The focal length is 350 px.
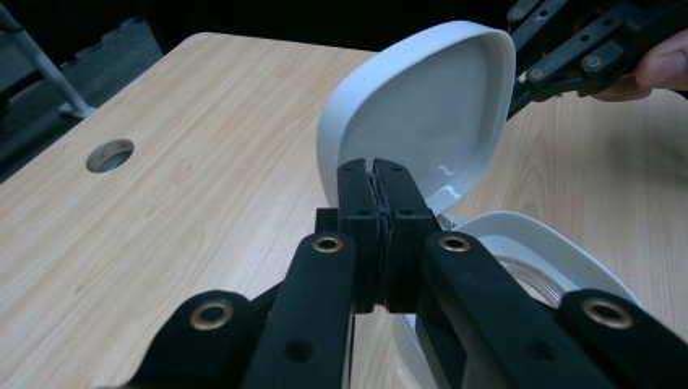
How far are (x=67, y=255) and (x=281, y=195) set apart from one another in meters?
0.185

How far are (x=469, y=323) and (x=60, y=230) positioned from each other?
372mm

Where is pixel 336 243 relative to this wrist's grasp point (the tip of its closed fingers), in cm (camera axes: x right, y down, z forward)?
(-1.1, 0.9, -3.7)

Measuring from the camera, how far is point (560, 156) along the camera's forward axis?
299 mm

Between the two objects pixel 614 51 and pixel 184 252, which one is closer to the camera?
pixel 614 51

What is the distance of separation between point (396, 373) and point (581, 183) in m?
0.207

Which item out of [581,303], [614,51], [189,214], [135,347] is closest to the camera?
[581,303]

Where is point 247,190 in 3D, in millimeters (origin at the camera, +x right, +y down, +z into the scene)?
(-87, -4, 315)

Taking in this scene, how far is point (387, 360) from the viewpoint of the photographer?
21.6 cm

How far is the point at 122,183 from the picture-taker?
0.338 metres

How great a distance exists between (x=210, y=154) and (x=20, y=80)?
1.856 m

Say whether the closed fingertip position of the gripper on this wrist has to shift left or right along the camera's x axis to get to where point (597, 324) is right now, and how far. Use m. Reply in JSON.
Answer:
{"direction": "right", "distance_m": 0.029}

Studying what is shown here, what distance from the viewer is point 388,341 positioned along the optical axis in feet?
0.727

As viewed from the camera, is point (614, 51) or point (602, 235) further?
point (602, 235)

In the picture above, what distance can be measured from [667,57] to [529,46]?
5.8 centimetres

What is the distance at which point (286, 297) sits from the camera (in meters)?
0.060

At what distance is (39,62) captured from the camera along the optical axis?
1.359m

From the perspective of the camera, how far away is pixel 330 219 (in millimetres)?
96

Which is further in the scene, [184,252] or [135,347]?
[184,252]

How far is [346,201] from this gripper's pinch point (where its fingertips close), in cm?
2.3

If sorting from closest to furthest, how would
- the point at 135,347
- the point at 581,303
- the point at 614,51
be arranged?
the point at 581,303 → the point at 614,51 → the point at 135,347

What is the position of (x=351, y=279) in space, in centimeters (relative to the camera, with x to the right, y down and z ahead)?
(0.1, 1.6, 6.5)

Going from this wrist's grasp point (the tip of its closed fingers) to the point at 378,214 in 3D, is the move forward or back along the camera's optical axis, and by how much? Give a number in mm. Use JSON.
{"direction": "back", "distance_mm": 24}

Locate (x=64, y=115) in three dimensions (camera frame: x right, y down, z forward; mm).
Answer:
(-1260, -356, 1570)

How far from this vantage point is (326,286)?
0.207 ft

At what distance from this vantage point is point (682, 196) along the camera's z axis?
26.2 cm

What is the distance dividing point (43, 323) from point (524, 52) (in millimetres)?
367
